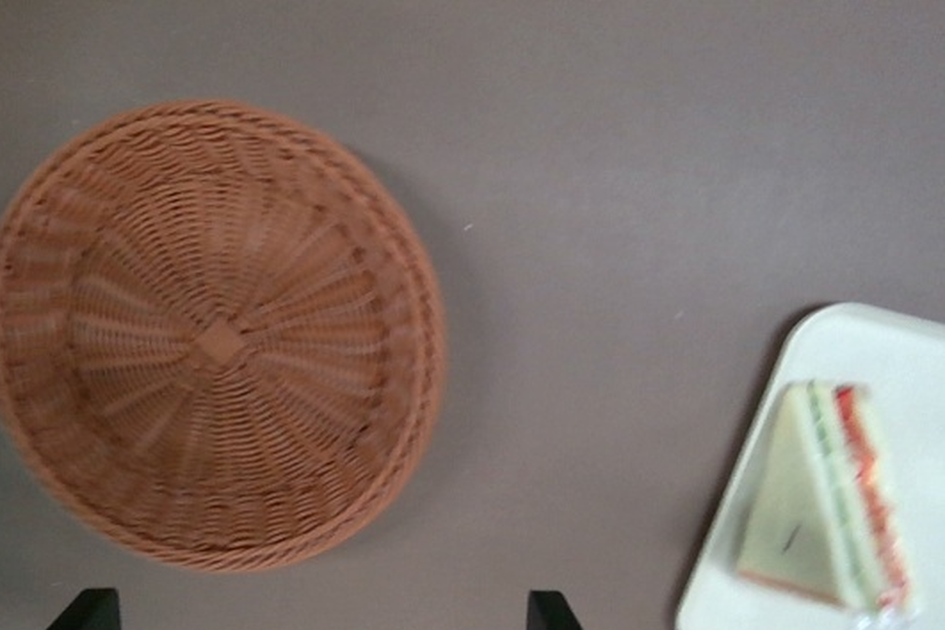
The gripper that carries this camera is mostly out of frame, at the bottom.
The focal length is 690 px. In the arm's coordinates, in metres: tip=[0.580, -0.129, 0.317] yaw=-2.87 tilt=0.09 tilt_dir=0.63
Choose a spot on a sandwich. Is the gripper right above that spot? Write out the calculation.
Sandwich: pixel (830, 513)
Going straight down, the gripper lands at: (397, 374)
Error right in the image ≈ 0.257 m
Error up in the image ≈ -0.079 m
Image right, in the arm's axes = (cos(yaw), sin(yaw)) = (cos(-2.87), sin(-2.87)) = (-0.963, -0.268)
Image up, in the arm's axes = (-sin(yaw), cos(yaw)) = (0.268, -0.963)
Move = error right × image right + error up × image up = 0.257 × (-0.963, -0.268) + (-0.079) × (0.268, -0.963) = (-0.269, 0.007) m
New position = tip + move = (0.580, -0.129) + (-0.269, 0.007) = (0.311, -0.122) m
Distance to move = √((-0.269)² + 0.007²) = 0.269 m
Lined up (within 0.02 m)? 0.269 ≥ 0.02, so no
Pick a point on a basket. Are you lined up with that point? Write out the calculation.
Basket: pixel (216, 335)
Going straight down, the gripper lands at: (397, 374)
Error right in the image ≈ -0.122 m
Error up in the image ≈ 0.023 m
Image right, in the arm's axes = (cos(yaw), sin(yaw)) = (cos(-2.87), sin(-2.87)) = (-0.963, -0.268)
Image up, in the arm's axes = (-sin(yaw), cos(yaw)) = (0.268, -0.963)
Move = error right × image right + error up × image up = -0.122 × (-0.963, -0.268) + 0.023 × (0.268, -0.963) = (0.124, 0.011) m
New position = tip + move = (0.580, -0.129) + (0.124, 0.011) = (0.704, -0.118) m
Distance to move = √(0.124² + 0.011²) = 0.124 m
Lined up (within 0.02 m)? 0.124 ≥ 0.02, so no
